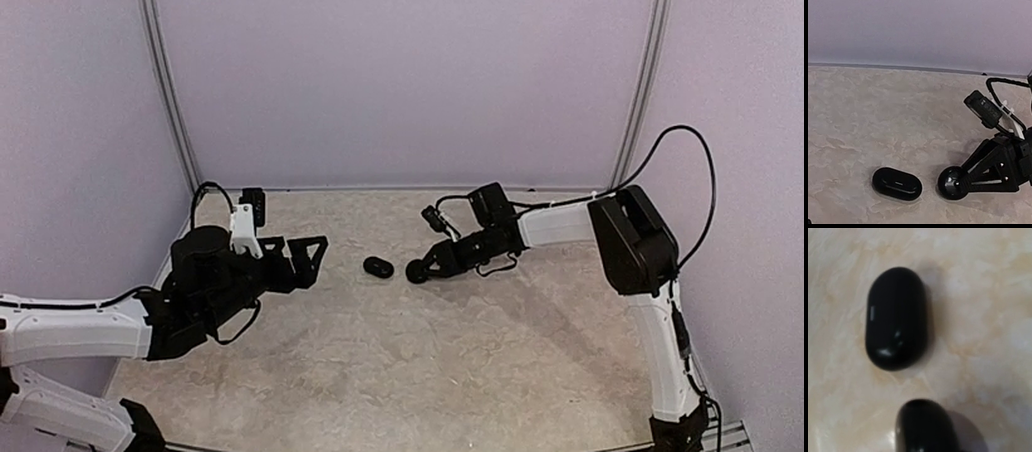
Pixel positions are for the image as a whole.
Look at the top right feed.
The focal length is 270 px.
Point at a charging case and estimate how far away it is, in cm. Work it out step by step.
Position in the image: (896, 183)
Edges: (873, 176), (921, 191)
Size in pixels = √((921 − 873)² + (191 − 176)²) = 50 px
Real size ≈ 6.6 cm
Distance = focal length × real size / size in pixels = 270 × 6.6 / 50 = 35.6 cm
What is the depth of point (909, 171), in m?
0.387
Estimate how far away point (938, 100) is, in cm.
56.0
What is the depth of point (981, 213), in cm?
37.0
